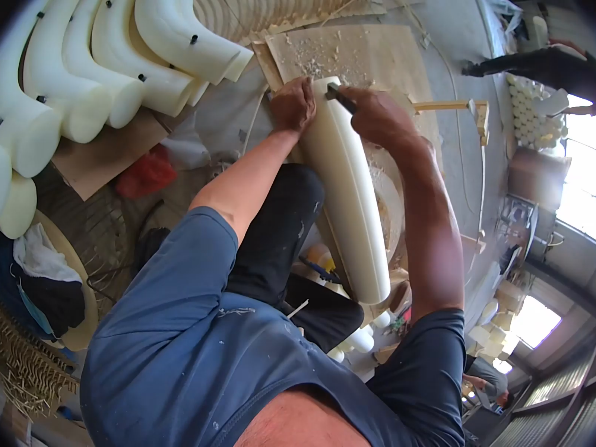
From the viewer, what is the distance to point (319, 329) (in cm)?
58.0

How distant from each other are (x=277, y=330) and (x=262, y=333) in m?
0.05

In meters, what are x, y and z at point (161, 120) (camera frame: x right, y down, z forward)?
(-0.504, -0.388, 0.683)

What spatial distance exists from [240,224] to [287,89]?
276 millimetres

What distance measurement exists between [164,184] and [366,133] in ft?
2.50

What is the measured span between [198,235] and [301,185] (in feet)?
0.82

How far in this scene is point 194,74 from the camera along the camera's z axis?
0.50 metres

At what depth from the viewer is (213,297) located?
22.0cm

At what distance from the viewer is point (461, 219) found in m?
1.79

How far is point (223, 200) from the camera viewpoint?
1.003 feet

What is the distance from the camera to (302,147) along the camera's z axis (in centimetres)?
49.7

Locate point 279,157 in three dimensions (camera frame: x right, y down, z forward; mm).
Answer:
(-34, -120, 403)

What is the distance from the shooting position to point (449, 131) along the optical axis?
1.34m

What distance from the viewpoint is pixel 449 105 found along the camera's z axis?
52.9 cm

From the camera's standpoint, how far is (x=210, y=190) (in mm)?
301

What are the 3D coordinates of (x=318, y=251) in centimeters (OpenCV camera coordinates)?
(9.7, 13.5, 109.3)
